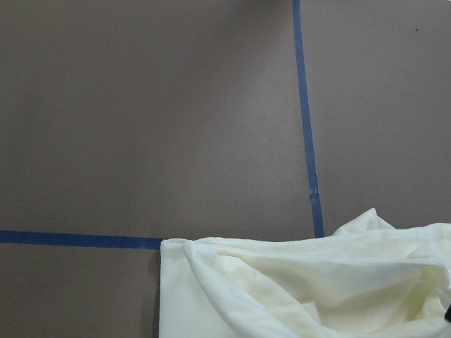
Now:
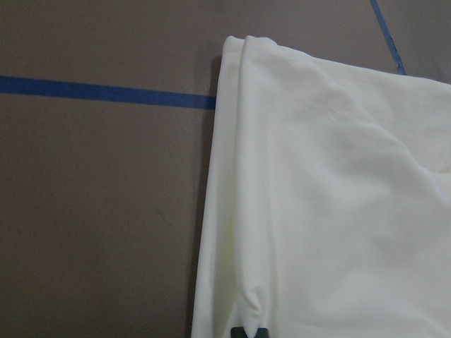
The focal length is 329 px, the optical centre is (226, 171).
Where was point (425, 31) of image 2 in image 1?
[357, 153]
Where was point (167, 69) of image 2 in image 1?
[78, 216]
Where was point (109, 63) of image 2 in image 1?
[35, 215]
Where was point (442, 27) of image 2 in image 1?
[383, 145]
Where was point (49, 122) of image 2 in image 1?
out of view
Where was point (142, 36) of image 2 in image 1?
[66, 189]
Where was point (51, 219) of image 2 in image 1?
out of view
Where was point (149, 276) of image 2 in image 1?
out of view
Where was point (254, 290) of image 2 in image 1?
out of view
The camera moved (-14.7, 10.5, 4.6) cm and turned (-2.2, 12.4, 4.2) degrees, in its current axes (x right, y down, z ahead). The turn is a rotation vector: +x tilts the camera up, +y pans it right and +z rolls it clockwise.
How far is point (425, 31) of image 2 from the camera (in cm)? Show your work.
Same point in image 1: (357, 153)
Lens distortion: small
Without the rotation = (357, 153) rotated by (2.2, -12.4, -4.2) degrees = (278, 135)
Parallax in x = 278 − 425 = -147 px
Pixels from centre = 278 − 226 = 52 px
Depth = (focal length × move right − pixels from centre × move ahead) ÷ parallax = (329 × (-14.7) − 52 × 4.6) ÷ (-147) = (-4836.3 − 239.2) ÷ (-147) = -5075.5 ÷ (-147) = 34.5 cm
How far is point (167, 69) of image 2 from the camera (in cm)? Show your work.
Same point in image 1: (78, 216)
Lens distortion: small
Without the rotation = (78, 216) rotated by (2.2, -12.4, -4.2) degrees = (-13, 223)
Parallax in x = -13 − 167 = -180 px
Pixels from centre = -13 − 226 = -239 px
Depth = (focal length × move right − pixels from centre × move ahead) ÷ parallax = (329 × (-14.7) − (-239) × 4.6) ÷ (-180) = (-4836.3 − (-1099.4)) ÷ (-180) = -3736.9 ÷ (-180) = 20.8 cm
